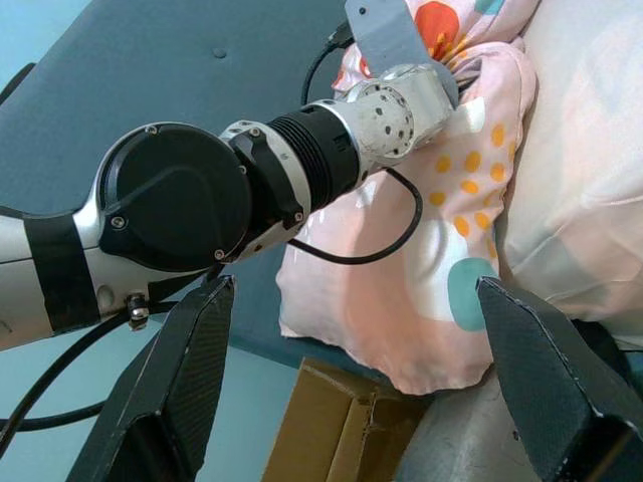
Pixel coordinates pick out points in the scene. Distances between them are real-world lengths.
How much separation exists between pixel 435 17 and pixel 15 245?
14.14 inches

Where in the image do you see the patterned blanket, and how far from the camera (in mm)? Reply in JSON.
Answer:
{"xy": [442, 242], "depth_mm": 275}

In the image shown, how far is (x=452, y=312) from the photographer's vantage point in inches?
10.27

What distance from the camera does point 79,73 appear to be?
0.58m

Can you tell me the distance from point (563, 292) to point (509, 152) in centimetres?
10.9

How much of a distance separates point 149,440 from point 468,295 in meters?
0.23

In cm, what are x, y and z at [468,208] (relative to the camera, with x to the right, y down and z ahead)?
(10.5, -1.9, 28.8)

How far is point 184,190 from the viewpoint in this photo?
0.15 m

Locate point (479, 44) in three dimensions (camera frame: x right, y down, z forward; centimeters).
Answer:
(13.8, -16.6, 35.1)

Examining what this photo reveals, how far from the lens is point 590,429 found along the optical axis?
0.211 ft

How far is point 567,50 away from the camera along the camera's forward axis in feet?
1.00

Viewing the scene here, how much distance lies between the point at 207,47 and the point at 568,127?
0.58 meters

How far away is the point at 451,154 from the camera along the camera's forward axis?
300mm

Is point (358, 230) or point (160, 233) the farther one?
point (358, 230)

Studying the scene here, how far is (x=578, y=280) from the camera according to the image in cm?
26.7

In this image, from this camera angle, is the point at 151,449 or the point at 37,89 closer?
the point at 151,449

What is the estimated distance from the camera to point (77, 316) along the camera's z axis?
153mm

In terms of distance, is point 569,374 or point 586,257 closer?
point 569,374
